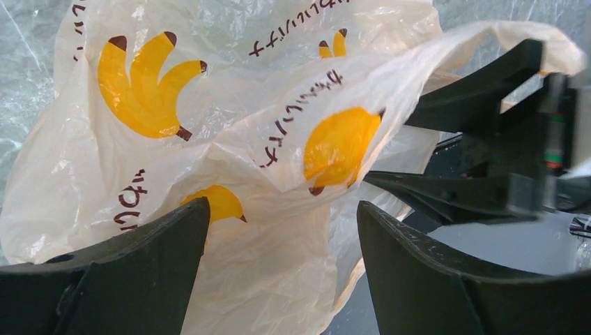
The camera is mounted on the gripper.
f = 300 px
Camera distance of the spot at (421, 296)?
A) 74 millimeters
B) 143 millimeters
A) 74 millimeters
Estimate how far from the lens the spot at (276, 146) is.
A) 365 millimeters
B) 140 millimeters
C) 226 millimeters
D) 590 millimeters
B) 140 millimeters
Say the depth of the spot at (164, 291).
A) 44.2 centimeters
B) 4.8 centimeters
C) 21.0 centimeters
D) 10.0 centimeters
D) 10.0 centimeters
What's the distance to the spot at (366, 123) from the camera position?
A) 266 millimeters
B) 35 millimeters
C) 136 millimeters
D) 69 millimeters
C) 136 millimeters
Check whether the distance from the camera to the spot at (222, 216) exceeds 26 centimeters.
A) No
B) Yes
A) No
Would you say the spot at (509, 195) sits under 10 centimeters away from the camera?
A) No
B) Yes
A) No
